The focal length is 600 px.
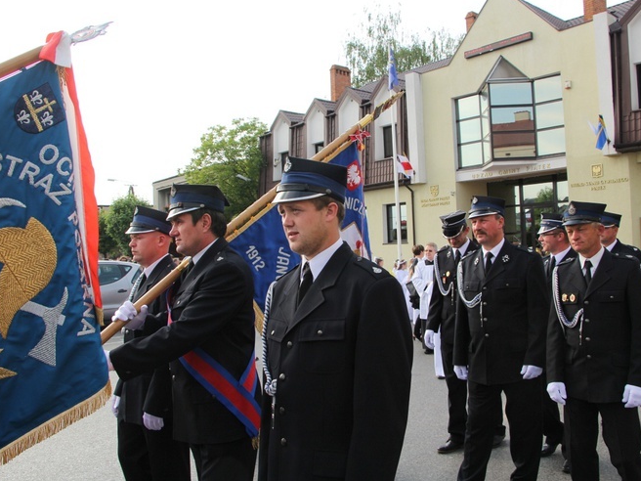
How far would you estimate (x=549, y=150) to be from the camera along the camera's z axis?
20403 mm

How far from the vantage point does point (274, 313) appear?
2.77 metres

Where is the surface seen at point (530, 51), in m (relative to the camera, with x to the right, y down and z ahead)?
(7.25, -6.54, 20.51)

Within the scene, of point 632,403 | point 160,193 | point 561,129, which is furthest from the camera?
point 160,193

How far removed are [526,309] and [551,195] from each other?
18089mm

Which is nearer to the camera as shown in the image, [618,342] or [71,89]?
[71,89]

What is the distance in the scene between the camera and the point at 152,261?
4.47 meters

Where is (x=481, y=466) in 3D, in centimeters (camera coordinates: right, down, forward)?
(118, 166, 436)

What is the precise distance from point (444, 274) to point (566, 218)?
235 cm

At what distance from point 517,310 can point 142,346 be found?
9.65 feet

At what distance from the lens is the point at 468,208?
75.1 feet

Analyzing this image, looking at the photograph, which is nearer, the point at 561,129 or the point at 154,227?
the point at 154,227

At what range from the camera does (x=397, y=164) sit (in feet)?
58.7

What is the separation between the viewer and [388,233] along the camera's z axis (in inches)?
1006

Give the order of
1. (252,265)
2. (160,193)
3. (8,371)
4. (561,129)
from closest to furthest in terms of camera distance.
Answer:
(8,371) → (252,265) → (561,129) → (160,193)

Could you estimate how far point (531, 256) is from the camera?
4.76 meters

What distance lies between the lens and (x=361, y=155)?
6016mm

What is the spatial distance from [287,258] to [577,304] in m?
2.67

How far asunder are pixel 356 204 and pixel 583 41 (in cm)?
1644

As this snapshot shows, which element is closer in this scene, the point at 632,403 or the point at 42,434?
the point at 42,434

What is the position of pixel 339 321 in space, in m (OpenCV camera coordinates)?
(0.08, 0.33, 2.41)

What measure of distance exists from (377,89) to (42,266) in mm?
24138

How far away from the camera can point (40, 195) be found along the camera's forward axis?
117 inches
